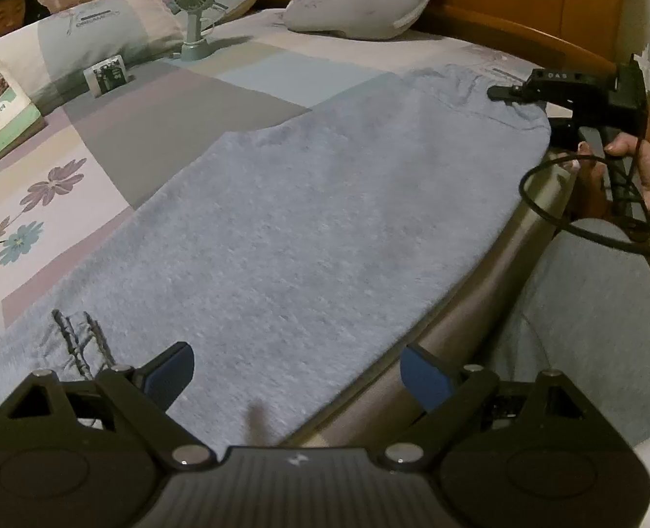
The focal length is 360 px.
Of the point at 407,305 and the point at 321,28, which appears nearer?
the point at 407,305

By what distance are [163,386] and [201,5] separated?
74.6cm

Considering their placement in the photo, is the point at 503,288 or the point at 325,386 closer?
the point at 325,386

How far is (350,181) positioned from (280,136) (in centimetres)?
9.5

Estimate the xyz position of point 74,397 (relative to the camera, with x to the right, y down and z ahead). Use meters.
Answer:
(-0.068, 0.037, 0.077)

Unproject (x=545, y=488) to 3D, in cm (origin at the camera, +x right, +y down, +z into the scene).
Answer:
(3.9, 3.8, 4.5)

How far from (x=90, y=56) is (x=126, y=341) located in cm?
73.0

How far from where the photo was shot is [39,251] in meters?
0.291

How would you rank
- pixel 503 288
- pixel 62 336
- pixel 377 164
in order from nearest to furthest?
1. pixel 62 336
2. pixel 503 288
3. pixel 377 164

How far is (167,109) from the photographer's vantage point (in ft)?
1.527

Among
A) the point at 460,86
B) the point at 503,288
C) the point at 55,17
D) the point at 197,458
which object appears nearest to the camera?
the point at 197,458

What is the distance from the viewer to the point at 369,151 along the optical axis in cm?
35.0

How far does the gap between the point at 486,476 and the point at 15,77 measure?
0.934 metres

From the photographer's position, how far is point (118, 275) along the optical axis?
0.243 meters

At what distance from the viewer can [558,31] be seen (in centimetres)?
48.3

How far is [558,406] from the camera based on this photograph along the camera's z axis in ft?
0.257

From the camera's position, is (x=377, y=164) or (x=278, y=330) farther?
(x=377, y=164)

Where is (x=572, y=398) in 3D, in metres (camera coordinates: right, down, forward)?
(0.065, 0.035, 0.073)

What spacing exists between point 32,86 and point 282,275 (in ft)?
2.502

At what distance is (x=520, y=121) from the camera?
1.114 feet

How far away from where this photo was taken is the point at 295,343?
0.210 metres

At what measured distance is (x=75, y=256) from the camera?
0.279m

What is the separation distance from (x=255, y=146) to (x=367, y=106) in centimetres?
15.7
